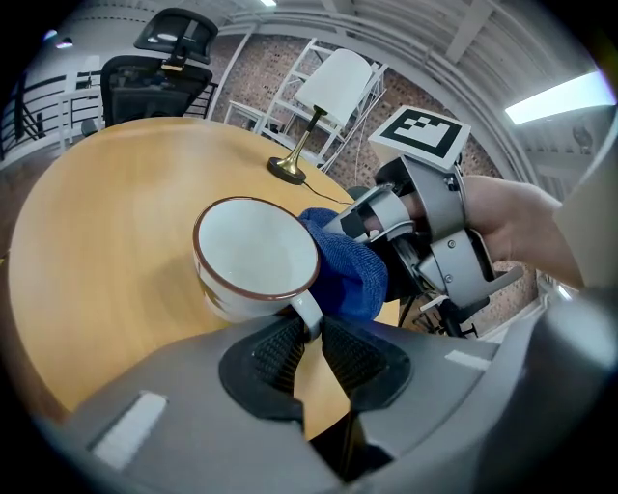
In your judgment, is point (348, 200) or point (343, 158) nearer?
point (348, 200)

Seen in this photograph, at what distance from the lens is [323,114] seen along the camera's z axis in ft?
1.011

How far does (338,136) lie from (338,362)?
2.012 metres

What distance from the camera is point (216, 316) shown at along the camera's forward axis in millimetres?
110

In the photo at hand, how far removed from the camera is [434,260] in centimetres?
8.0

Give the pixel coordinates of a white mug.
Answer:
[253, 260]

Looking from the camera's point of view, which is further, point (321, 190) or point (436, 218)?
point (321, 190)

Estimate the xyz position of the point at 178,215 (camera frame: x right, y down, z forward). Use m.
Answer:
(-0.170, -0.036, 0.147)

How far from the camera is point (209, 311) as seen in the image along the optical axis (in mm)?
109

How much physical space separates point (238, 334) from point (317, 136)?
250.2 cm

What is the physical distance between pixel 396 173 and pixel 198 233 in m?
0.141

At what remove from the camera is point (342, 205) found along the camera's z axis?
0.513 metres

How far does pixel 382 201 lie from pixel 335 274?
6.2 cm

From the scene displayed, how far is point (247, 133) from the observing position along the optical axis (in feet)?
1.851

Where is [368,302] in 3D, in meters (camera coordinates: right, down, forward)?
(0.039, 0.040, 0.092)

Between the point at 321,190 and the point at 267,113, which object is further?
the point at 267,113

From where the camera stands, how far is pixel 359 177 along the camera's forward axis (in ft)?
6.592

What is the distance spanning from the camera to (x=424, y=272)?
0.084 m

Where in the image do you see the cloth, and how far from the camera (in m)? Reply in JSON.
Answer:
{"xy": [350, 275], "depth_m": 0.096}
